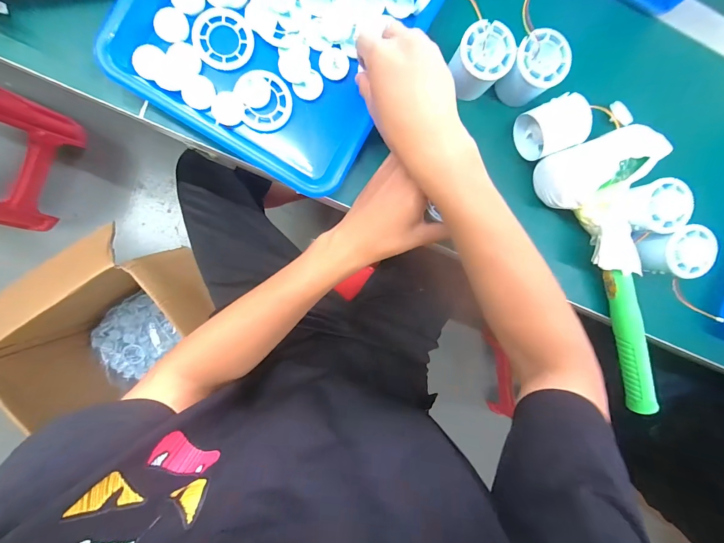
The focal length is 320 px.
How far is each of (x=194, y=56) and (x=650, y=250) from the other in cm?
53.7

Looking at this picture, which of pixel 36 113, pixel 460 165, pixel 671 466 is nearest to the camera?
pixel 460 165

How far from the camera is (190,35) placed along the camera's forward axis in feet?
1.050

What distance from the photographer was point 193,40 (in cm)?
32.1

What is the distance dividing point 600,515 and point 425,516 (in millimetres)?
108

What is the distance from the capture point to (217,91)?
0.327 m

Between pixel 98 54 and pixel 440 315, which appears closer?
pixel 98 54

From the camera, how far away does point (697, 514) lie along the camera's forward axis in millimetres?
504

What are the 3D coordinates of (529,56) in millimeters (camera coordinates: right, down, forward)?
(167, -214, 321)

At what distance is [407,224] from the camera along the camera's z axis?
316 millimetres

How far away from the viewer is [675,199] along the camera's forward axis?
1.086ft

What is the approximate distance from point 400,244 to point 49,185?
45.09 inches

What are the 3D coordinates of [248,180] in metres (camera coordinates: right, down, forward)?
(-0.225, -0.181, 0.636)

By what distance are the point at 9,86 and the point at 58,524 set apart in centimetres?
135.5

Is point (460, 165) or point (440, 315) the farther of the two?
point (440, 315)

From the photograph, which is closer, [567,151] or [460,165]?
[460,165]

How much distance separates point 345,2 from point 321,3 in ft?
0.082

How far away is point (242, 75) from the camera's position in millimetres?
326

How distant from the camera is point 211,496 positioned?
21.7 cm

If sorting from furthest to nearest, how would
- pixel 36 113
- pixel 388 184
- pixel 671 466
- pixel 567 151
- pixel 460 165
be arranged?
1. pixel 36 113
2. pixel 671 466
3. pixel 567 151
4. pixel 388 184
5. pixel 460 165

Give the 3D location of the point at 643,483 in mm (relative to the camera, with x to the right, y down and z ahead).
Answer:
(516, 388, 590)

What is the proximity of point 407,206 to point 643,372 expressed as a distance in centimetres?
35.0

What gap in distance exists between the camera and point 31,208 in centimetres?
91.4
